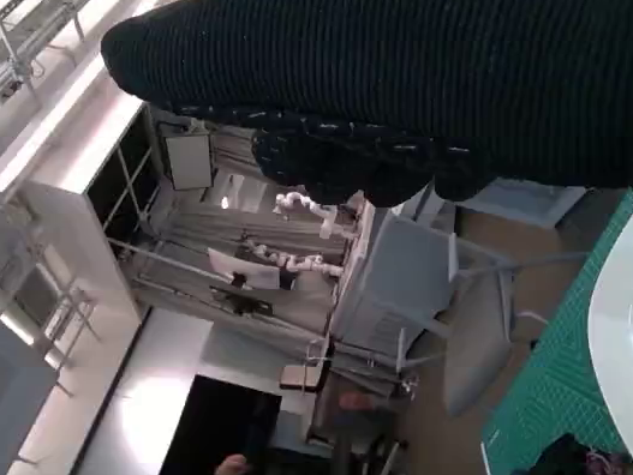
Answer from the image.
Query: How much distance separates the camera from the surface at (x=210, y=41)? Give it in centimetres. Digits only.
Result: 8.9
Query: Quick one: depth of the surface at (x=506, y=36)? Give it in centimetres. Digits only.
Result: 6.7
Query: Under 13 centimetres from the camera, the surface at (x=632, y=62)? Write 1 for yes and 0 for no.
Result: 1
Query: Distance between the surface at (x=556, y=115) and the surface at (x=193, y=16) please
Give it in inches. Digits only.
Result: 2.6
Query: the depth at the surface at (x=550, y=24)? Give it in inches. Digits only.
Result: 2.5
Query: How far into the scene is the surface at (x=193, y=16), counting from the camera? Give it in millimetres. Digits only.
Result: 91
